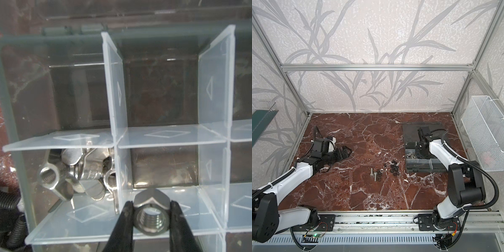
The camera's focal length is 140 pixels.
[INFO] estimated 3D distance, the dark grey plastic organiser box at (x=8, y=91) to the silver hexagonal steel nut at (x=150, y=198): 117 millimeters
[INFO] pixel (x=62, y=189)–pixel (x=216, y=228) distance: 127 millimeters
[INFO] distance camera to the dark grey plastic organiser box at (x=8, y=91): 112 millimeters
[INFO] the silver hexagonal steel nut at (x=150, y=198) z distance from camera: 88 millimeters
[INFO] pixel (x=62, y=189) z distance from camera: 134 millimeters
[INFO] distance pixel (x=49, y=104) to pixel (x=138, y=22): 109 millimeters
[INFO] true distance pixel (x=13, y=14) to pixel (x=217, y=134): 202 millimeters
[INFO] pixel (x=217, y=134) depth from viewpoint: 93 millimeters
